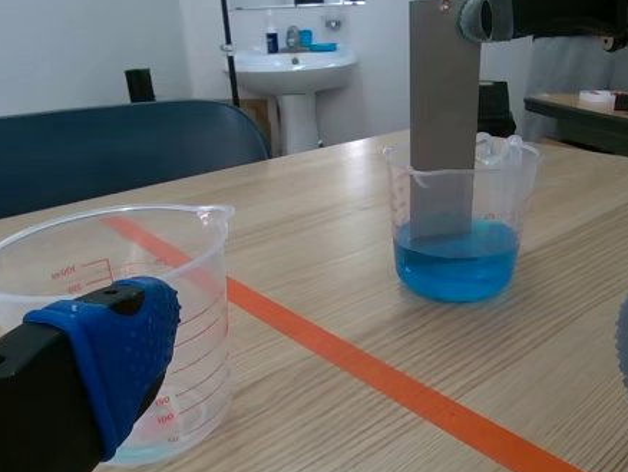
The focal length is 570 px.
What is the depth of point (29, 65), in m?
1.959
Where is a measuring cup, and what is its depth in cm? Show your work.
Pixel: (456, 220)
Endpoints: (392, 224), (522, 213)
Size in the image = √((522 − 392)² + (224 − 213)²) = 130 px
Physical size ≈ 7.7 cm
Distance from the camera = focal length × physical size / size in the image = 570 × 7.7 / 130 = 33.8 cm
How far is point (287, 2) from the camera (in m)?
2.628
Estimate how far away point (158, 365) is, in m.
0.108
